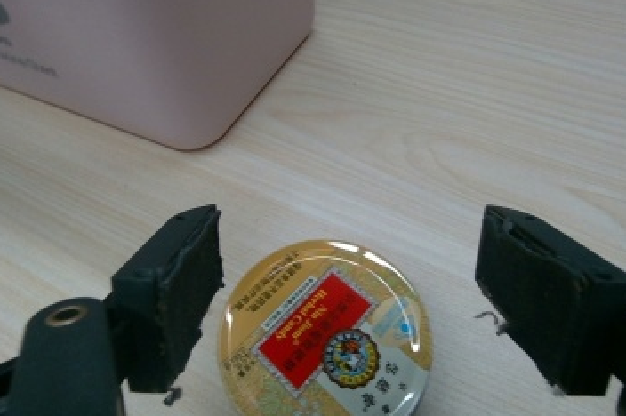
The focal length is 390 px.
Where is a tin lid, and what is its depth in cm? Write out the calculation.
Position in the image: (326, 340)
Edge pixels: (221, 328), (429, 328)
Apparent size = 429 − 221 = 208 px
Actual size ≈ 6.8 cm
Depth = focal length × actual size ÷ apparent size = 390 × 6.8 ÷ 208 = 12.8 cm
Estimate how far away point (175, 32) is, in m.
0.15
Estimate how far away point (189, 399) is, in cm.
13.6
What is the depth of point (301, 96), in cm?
23.1
